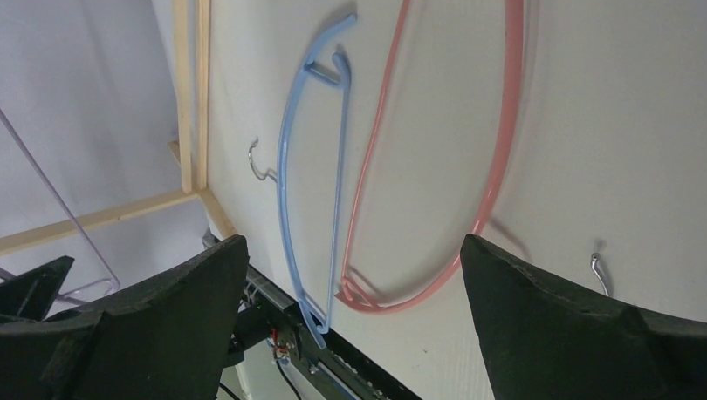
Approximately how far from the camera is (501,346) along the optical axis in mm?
109

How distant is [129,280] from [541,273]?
0.892 m

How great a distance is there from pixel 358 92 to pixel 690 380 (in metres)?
0.291

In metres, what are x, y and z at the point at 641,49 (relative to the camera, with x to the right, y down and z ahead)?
(0.128, -0.067, 0.163)

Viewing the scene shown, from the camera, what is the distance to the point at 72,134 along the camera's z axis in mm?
676

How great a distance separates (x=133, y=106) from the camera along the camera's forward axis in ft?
2.383

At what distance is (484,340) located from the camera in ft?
0.401

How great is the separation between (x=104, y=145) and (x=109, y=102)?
0.082 metres

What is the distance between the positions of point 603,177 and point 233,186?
0.528 metres

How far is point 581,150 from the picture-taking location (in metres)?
0.195

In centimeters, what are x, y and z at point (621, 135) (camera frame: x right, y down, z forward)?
(13.0, -3.1, 17.9)

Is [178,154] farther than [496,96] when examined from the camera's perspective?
Yes

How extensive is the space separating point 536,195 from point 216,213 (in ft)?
1.936

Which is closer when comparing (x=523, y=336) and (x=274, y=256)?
(x=523, y=336)

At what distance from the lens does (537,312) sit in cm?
8.7

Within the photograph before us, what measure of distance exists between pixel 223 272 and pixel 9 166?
0.745 meters

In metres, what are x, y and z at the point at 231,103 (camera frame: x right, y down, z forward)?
(-0.167, -0.133, 0.517)

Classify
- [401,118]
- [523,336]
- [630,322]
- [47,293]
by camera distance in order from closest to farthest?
[630,322]
[523,336]
[401,118]
[47,293]

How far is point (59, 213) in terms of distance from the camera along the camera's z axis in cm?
69.4

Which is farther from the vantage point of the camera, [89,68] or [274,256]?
[89,68]

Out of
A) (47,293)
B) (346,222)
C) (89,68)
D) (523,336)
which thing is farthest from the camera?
(89,68)

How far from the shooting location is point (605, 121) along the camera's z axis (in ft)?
0.599

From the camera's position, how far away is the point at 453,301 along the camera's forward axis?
0.306 meters
